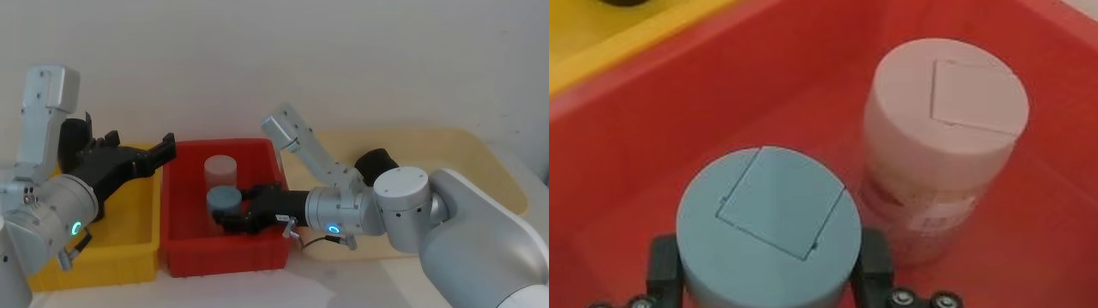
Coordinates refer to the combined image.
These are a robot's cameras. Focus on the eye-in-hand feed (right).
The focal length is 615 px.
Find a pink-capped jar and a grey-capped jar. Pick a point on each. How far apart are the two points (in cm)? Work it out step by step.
Pink-capped jar: pixel (939, 143), depth: about 16.5 cm
Grey-capped jar: pixel (764, 242), depth: about 14.7 cm
Difference in the image plane: about 5.4 cm
Depth difference = 16.5 - 14.7 = 1.8 cm
Straight-line distance = sqrt(difference in the image plane^2 + depth difference^2) = sqrt(5.4^2 + 1.8^2) = 5.7 cm
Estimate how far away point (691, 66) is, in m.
0.223
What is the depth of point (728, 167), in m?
0.157
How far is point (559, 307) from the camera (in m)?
0.217
